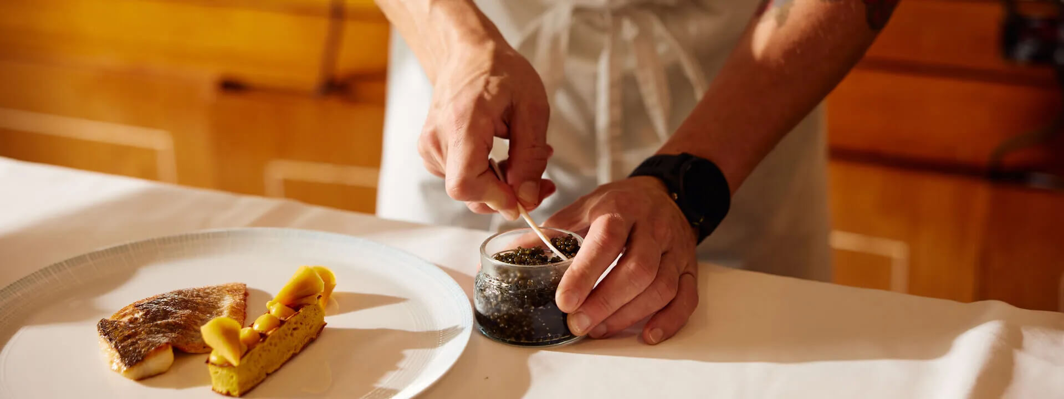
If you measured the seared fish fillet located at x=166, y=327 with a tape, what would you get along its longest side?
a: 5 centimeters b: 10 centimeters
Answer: b: 10 centimeters
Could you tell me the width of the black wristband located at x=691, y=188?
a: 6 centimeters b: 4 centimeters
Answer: b: 4 centimeters
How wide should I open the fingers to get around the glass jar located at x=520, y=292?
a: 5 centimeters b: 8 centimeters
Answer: b: 8 centimeters
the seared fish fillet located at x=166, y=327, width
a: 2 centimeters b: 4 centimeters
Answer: b: 4 centimeters
